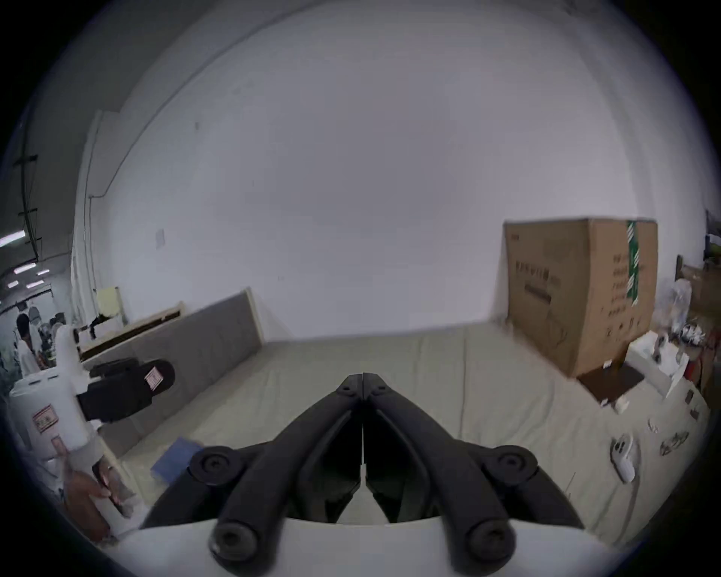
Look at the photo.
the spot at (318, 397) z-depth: 68.6 cm
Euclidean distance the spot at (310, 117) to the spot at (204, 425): 156.5 cm
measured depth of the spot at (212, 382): 82.6 cm
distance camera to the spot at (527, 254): 71.9 cm
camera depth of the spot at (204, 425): 53.0 cm
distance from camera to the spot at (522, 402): 43.8 cm
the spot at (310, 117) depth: 94.8 cm
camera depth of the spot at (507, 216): 88.5 cm
